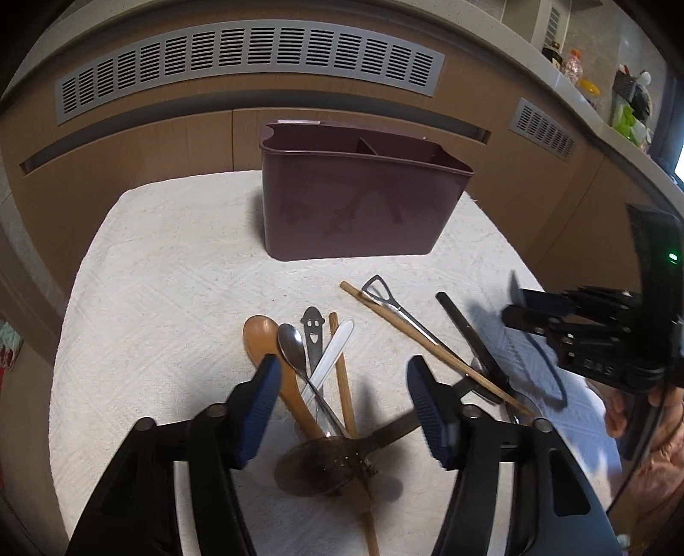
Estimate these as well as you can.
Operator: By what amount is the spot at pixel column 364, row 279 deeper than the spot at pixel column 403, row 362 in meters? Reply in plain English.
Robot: The camera's distance to the spot at pixel column 364, row 279 is greater than its distance to the spot at pixel column 403, row 362 by 0.047 m.
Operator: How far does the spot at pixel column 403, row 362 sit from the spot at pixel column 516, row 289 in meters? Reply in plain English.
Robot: In the real scene, the spot at pixel column 516, row 289 and the spot at pixel column 403, row 362 are separated by 0.109 m, point to point.
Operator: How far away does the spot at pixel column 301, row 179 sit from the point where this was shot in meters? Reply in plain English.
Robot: Seen from the camera, the spot at pixel column 301, row 179 lies at a depth of 0.173 m.
